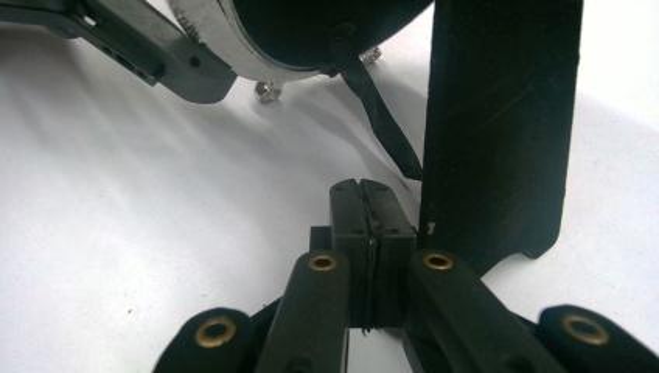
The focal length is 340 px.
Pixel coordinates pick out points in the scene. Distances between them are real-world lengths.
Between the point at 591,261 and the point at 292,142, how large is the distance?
124 mm

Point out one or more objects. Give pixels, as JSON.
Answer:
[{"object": "thin black strap", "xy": [381, 117]}]

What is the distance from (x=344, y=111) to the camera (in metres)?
0.158

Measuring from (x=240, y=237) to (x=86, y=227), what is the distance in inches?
2.15

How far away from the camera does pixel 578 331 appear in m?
0.052

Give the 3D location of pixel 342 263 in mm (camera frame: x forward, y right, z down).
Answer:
(67, 3, 15)

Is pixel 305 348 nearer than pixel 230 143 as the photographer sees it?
Yes

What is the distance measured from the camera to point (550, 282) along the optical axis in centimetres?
11.8

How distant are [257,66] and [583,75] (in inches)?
7.13

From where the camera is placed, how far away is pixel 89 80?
15.9cm

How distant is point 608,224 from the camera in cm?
13.3

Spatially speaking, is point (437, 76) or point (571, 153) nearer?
point (437, 76)

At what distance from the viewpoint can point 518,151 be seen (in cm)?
9.6

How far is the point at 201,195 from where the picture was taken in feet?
0.423

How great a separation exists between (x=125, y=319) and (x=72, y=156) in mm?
74

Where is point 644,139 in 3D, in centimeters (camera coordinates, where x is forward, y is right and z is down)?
(15.9, 15.0, -2.2)

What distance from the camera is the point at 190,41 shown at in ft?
0.315

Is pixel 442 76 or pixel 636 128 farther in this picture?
pixel 636 128
